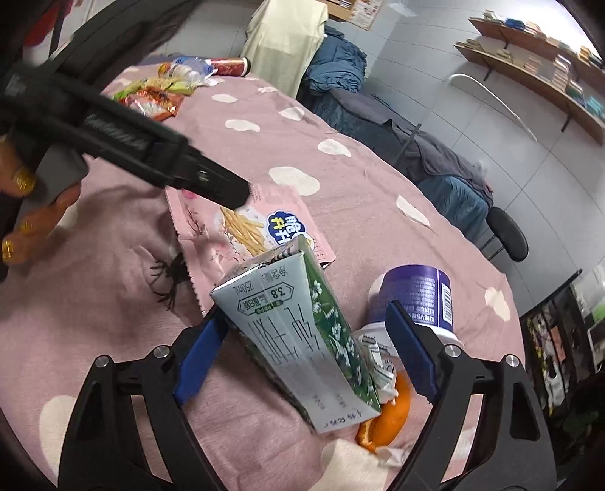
Which lies at the greater depth: the spot at pixel column 381, row 138 or the green-and-white milk carton at column 299, row 332? -> The spot at pixel column 381, row 138
Compute the depth difference, the spot at pixel column 214, row 142 minus the orange peel at column 393, row 416. I need it in inches. -> 6.8 in
Distance of the overturned purple yogurt cup at column 416, row 295 from the lens (inches)? -> 5.9 in
Depth ordering question: the spot at pixel column 402, row 321 in front of the spot at pixel column 446, row 93 relative to the camera? Yes or no? -> Yes
Could you work out the distance between the green-and-white milk carton at column 299, row 332 and the overturned purple yogurt cup at column 416, row 295 (inches)? -> 3.9 in
